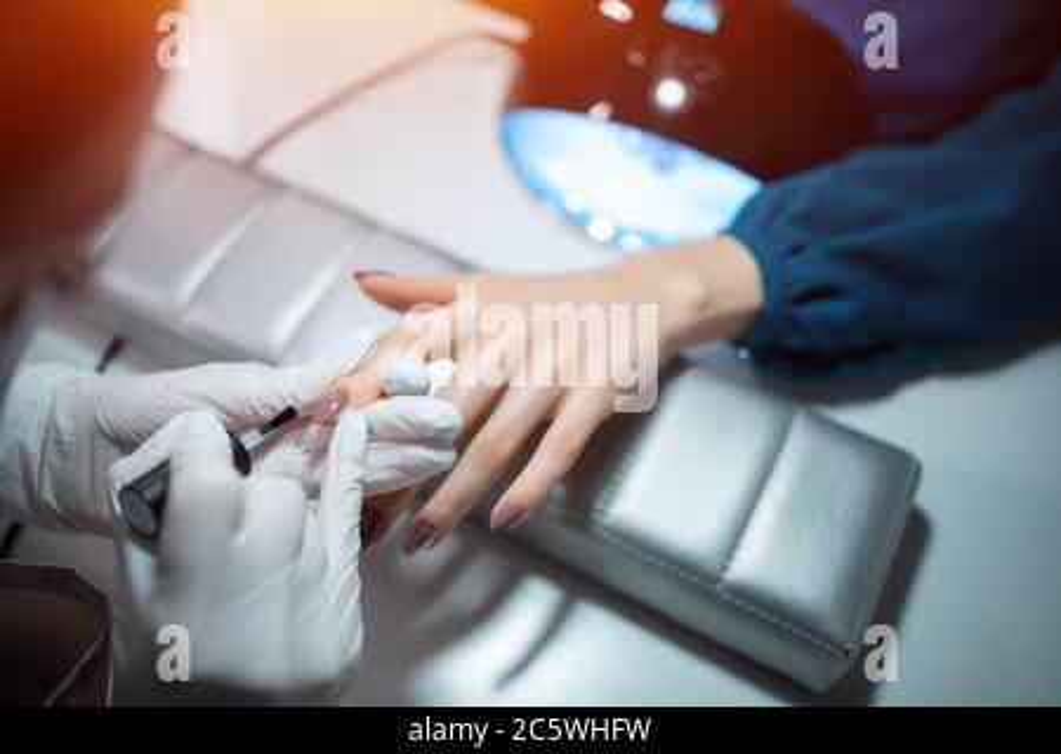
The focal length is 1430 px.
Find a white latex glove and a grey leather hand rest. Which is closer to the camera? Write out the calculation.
White latex glove: at (262, 557), depth: about 51.6 cm
Grey leather hand rest: at (630, 500), depth: about 62.4 cm
Depths: 51.6 < 62.4
Closer to the camera: white latex glove
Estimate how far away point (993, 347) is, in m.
0.74
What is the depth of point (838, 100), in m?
0.76
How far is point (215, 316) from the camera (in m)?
0.66
